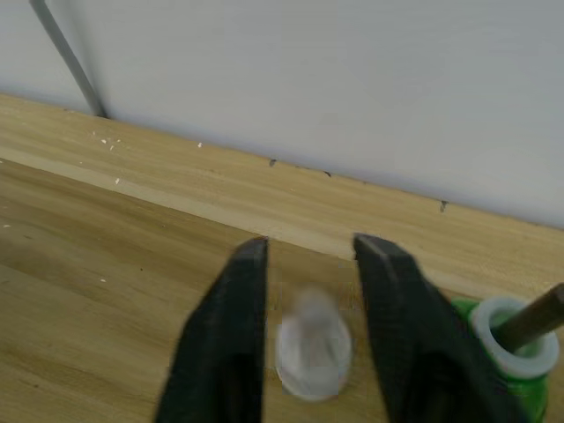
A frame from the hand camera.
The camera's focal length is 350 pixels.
point (404, 287) range from camera	2.8 in
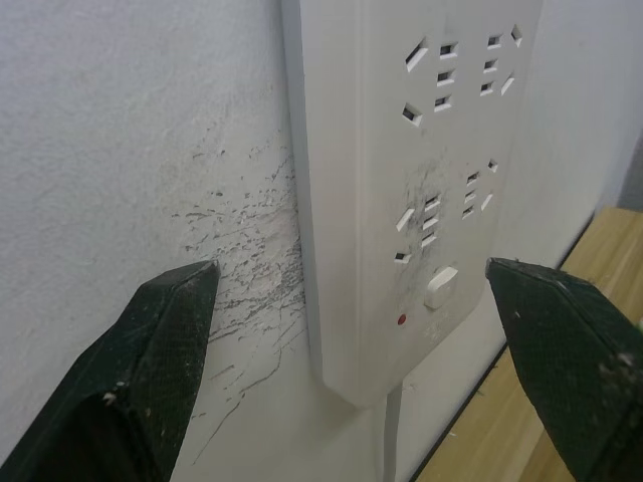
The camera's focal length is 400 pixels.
point (231, 312) range from camera	4.4 in
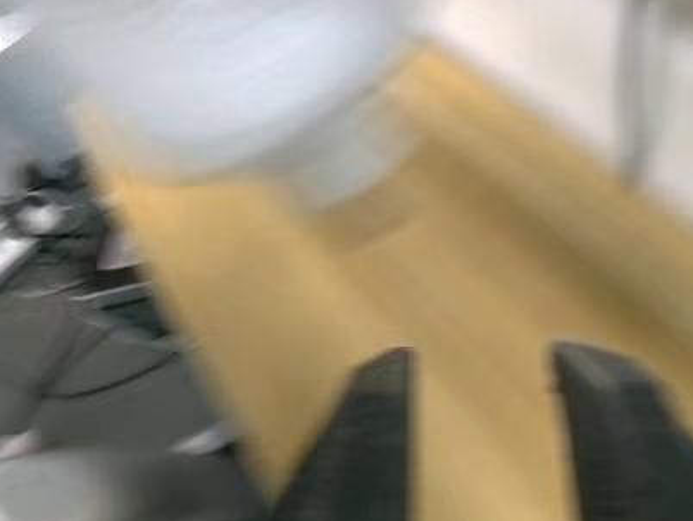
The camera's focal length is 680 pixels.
point (564, 223) range from camera	16.3 in
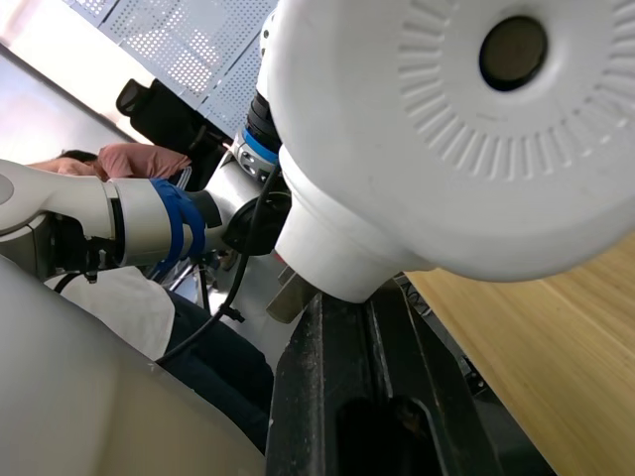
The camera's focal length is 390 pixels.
point (391, 371) range from camera	2.4 in
